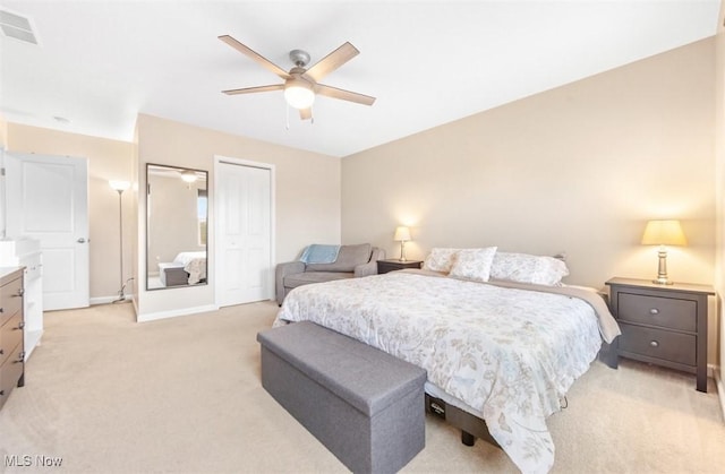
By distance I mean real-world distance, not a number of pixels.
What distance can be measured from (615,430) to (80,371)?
148 inches

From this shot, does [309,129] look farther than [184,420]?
Yes

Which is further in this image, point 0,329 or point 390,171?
point 390,171

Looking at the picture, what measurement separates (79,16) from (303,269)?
143 inches

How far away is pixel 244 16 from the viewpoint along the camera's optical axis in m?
2.02

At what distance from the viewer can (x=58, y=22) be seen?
2086 mm

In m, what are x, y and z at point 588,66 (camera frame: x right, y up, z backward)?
(2.05, 1.55, -2.69)

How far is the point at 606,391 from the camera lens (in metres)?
2.08

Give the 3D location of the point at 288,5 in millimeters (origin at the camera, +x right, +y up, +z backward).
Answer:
(-483, 1510, -1925)

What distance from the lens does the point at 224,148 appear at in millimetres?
4391

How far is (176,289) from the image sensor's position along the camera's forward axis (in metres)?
3.98

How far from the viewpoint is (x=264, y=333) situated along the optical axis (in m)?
2.14

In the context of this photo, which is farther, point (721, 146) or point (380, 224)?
point (380, 224)

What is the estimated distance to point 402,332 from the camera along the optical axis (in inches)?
68.7

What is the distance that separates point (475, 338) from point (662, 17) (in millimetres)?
2674

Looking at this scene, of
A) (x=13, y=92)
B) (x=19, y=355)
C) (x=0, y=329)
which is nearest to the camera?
(x=0, y=329)

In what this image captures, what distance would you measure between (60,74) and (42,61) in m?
0.20

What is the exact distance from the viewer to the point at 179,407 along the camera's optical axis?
1.92 m

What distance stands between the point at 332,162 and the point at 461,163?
268 cm

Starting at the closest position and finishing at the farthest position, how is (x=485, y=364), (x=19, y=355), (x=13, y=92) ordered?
(x=485, y=364) < (x=19, y=355) < (x=13, y=92)

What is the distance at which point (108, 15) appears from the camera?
203cm

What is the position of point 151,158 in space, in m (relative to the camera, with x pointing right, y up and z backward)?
(-2.69, 1.00, -3.77)

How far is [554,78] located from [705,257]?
198 cm
